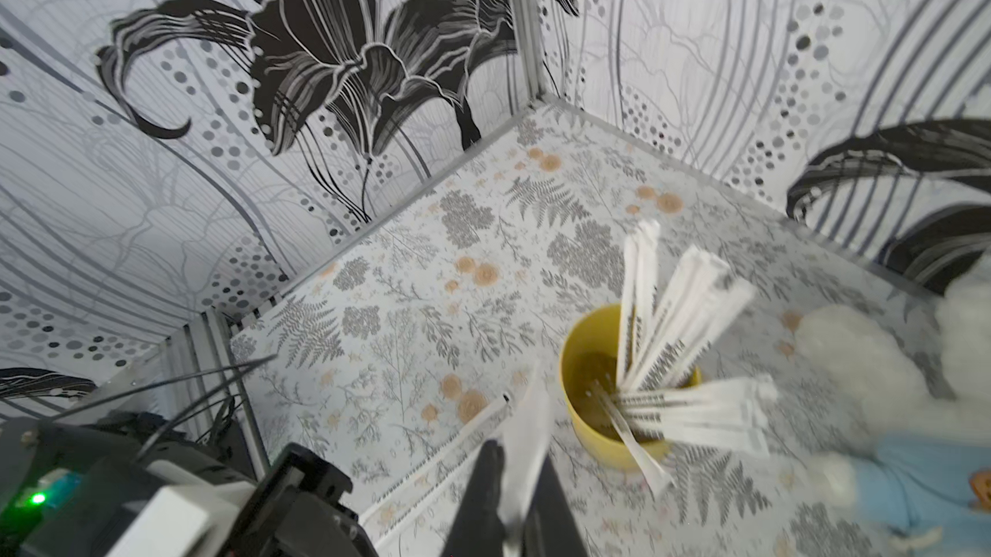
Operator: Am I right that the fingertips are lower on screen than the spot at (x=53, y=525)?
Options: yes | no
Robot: no
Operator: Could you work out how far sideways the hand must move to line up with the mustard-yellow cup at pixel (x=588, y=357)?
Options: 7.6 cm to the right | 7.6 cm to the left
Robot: 7.6 cm to the right
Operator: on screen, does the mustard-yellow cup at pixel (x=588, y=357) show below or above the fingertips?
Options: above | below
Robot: above
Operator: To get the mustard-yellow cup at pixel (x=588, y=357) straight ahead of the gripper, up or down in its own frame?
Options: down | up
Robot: down
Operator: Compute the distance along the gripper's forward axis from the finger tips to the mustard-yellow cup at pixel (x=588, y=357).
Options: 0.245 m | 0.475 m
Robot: 0.245 m
